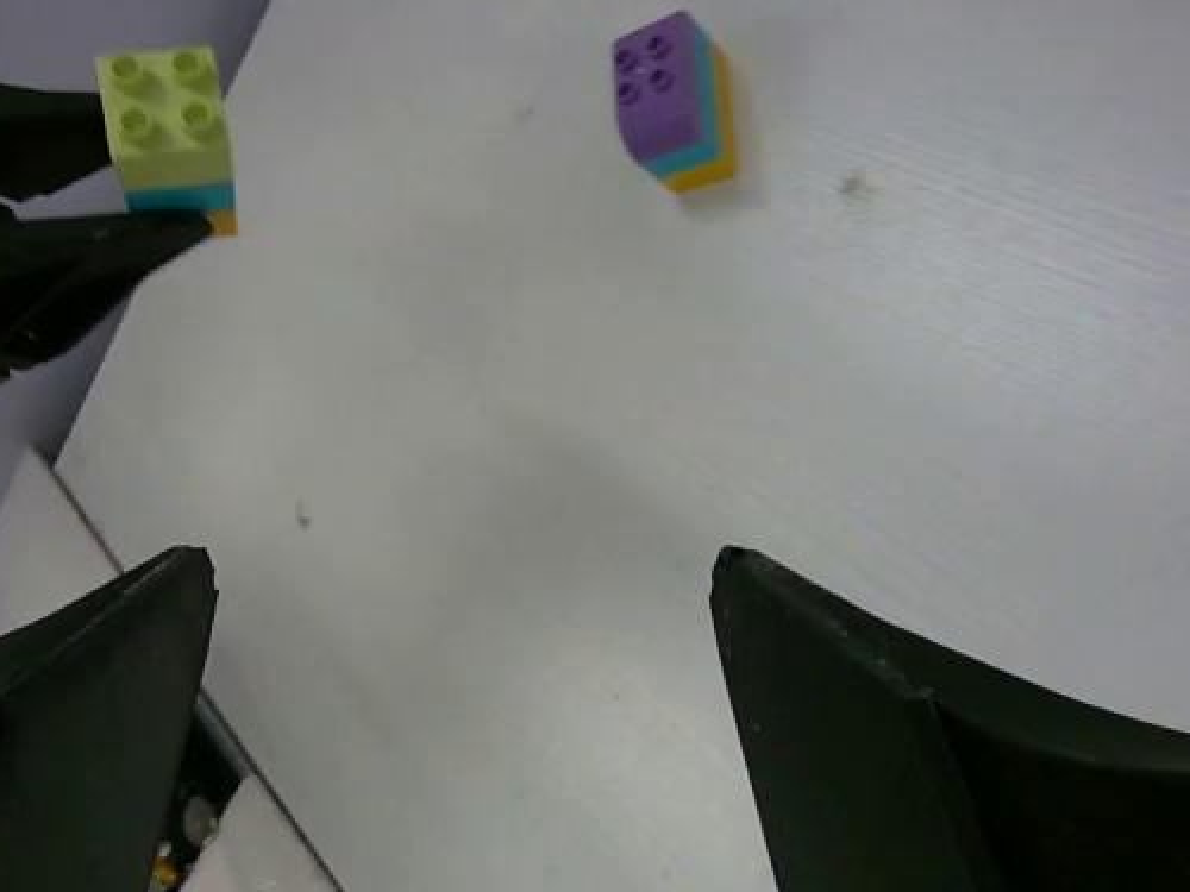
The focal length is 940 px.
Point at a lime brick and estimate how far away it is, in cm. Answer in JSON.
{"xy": [163, 103], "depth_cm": 25.5}
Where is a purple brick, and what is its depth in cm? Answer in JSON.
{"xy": [660, 55], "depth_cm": 40.1}
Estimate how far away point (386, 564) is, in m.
0.530
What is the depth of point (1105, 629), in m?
0.319
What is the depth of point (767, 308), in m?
0.415
